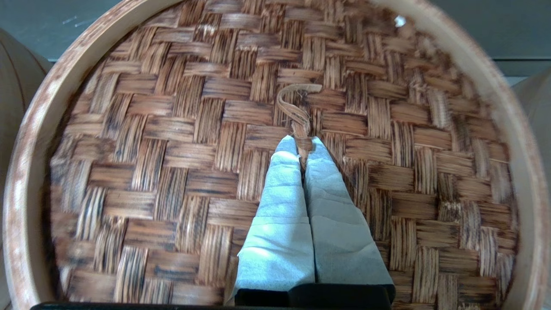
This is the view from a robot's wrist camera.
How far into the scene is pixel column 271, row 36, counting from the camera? It's about 16.4 centimeters away.
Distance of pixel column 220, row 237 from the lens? About 14.0 centimeters from the camera.
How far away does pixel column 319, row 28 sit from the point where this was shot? Somewhere near 16.6 centimeters.
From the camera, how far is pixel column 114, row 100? Somewhere near 15.4 centimeters.
